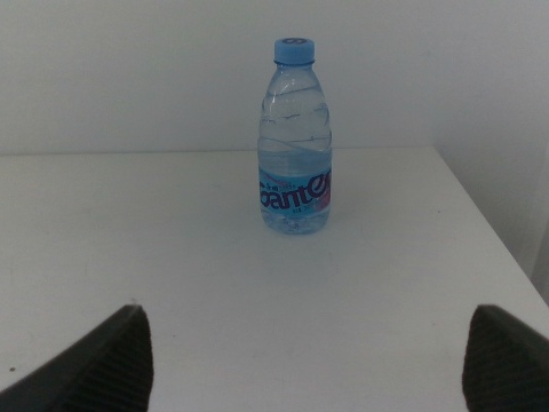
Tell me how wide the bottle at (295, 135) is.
59 mm
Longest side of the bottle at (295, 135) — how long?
165 mm
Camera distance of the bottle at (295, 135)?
417 mm
